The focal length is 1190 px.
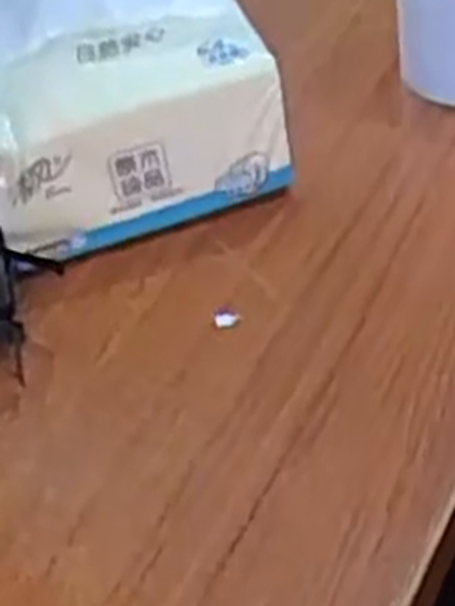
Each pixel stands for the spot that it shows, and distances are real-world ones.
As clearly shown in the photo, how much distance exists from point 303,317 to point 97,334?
8.7cm

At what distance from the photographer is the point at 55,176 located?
504 millimetres

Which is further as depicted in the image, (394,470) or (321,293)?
(321,293)

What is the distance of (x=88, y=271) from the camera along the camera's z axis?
1.734ft

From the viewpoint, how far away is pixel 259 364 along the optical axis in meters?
0.47

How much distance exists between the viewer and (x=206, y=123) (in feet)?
1.67

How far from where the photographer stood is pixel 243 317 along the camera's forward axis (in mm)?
493

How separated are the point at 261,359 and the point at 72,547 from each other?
4.34 inches

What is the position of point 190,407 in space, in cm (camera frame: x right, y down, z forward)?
(-1.4, 4.1, 45.7)

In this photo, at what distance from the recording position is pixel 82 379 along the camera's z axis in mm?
481

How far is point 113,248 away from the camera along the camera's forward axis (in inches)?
20.83

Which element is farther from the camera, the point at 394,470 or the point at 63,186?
the point at 63,186

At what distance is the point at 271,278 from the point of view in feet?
1.67

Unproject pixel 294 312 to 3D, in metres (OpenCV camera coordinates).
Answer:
(0.028, 0.004, 0.496)

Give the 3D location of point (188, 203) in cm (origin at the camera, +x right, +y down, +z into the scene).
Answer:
(-1.7, -4.3, 53.0)

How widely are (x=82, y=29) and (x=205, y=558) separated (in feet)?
0.79

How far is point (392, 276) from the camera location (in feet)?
1.64

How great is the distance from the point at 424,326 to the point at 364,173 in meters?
0.11

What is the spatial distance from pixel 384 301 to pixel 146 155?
0.12 m

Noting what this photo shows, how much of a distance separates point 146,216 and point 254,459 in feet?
0.46
